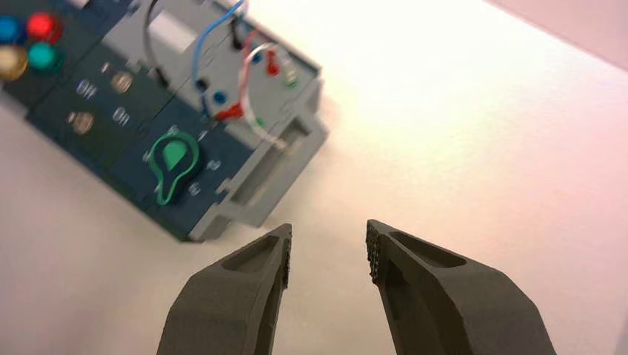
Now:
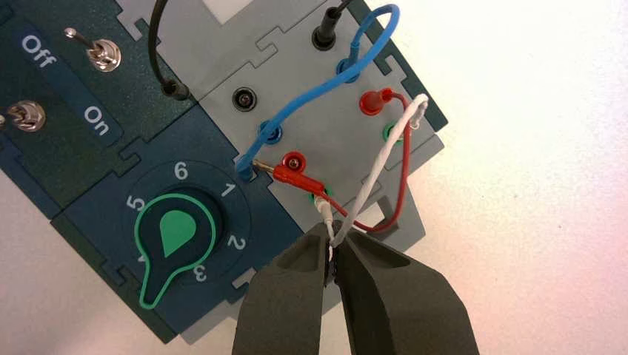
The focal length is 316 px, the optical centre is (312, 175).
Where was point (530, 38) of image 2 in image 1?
[380, 30]
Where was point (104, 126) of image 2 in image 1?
[126, 118]
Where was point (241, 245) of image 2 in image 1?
[215, 166]
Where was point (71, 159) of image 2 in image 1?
[109, 140]
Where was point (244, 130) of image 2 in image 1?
[205, 101]
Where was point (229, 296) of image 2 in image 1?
[216, 200]
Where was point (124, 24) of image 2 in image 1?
[131, 65]
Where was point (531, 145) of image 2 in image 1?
[407, 89]
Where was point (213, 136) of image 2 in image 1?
[188, 108]
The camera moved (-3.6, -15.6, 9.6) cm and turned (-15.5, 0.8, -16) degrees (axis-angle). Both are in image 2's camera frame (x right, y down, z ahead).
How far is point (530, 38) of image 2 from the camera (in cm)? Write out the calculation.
In image 1: (380, 30)
Lens distortion: small
Without the rotation = (380, 30) rotated by (15.5, -0.8, 16) degrees = (444, -59)
Shift in y = -59 − 38 = -97 px
Pixels from centre = -59 − 175 = -234 px
Depth = (focal length × move down − pixels from centre × move ahead) / shift = (316 × (-15.6) − (-234) × 9.6) / (-97) = (-4929.6 − (-2246.4)) / (-97) = -2683.2 / (-97) = 27.7 cm
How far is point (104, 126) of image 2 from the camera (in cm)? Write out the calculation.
In image 1: (126, 118)
Lens distortion: small
Without the rotation = (126, 118) rotated by (15.5, -0.8, 16) degrees = (136, -36)
Shift in y = -36 − 126 = -162 px
Pixels from centre = -36 − 175 = -211 px
Depth = (focal length × move down − pixels from centre × move ahead) / shift = (316 × (-15.6) − (-211) × 9.6) / (-162) = (-4929.6 − (-2025.6)) / (-162) = -2904 / (-162) = 17.9 cm
